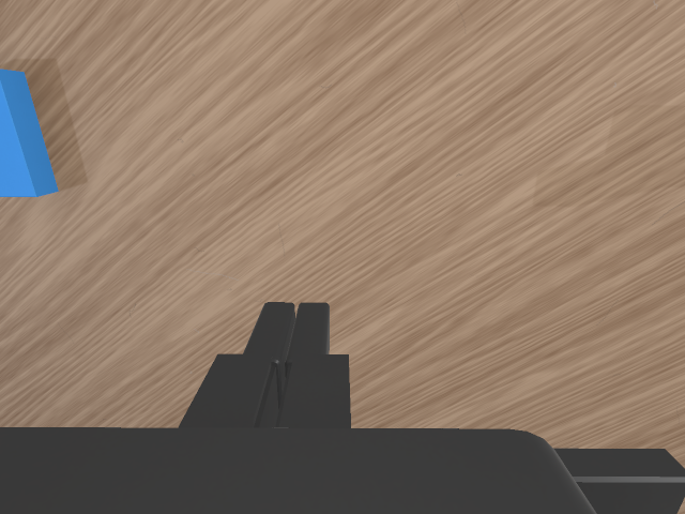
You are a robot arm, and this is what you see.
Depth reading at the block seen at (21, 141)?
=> 16.7cm from the camera.
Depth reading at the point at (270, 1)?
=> 15.6cm from the camera.
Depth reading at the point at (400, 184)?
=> 18.3cm from the camera.
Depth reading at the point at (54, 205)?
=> 19.1cm from the camera.
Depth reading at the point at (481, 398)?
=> 23.1cm from the camera.
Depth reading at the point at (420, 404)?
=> 23.4cm from the camera.
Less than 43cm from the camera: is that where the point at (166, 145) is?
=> Yep
